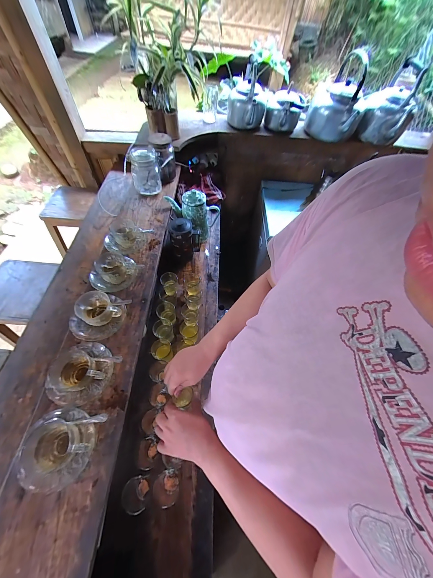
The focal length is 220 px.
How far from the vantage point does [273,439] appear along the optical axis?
264 millimetres

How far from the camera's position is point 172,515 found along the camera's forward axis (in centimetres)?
49.6

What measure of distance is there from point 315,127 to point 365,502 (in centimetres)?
135.6

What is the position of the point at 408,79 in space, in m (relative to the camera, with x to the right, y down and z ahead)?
(1.469, -1.605, 1.649)

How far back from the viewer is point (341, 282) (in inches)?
8.95

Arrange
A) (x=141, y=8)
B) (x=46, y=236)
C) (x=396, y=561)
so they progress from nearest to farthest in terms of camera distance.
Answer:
(x=396, y=561), (x=141, y=8), (x=46, y=236)

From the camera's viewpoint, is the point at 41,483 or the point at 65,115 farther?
the point at 65,115

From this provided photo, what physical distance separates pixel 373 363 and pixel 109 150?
1466 mm

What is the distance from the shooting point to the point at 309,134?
1075 millimetres

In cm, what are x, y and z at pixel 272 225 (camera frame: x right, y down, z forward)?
(28.1, -32.0, 108.8)

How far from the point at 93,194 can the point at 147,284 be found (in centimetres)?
90.4

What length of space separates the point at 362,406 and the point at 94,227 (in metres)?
1.10

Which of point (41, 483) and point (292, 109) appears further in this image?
point (292, 109)

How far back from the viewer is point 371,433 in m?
0.17

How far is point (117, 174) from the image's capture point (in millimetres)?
1141

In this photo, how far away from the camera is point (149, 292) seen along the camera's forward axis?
65.2cm

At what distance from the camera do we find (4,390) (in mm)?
618

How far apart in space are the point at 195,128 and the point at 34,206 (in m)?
1.96

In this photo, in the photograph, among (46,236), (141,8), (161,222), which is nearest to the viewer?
(161,222)

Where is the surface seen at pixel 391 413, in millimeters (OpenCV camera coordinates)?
(135, 96, 166)

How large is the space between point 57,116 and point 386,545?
5.216 ft

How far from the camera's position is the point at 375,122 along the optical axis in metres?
1.01

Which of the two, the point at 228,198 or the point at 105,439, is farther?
the point at 228,198
